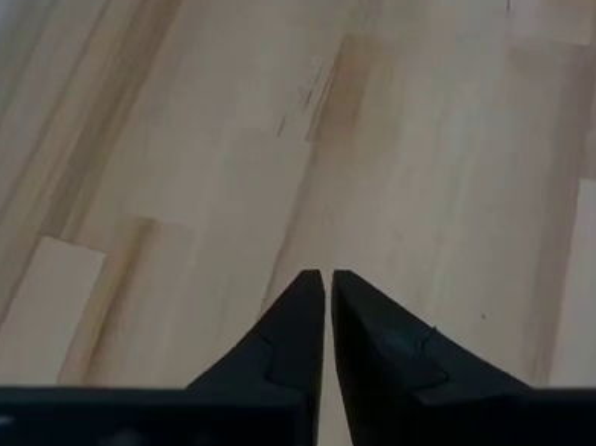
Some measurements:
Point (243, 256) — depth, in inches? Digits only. 10
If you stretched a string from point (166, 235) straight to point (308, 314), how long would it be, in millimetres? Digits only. 200
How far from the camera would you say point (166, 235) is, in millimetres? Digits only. 268
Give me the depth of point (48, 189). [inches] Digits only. 11
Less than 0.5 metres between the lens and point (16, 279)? Yep
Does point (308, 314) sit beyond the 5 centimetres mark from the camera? Yep
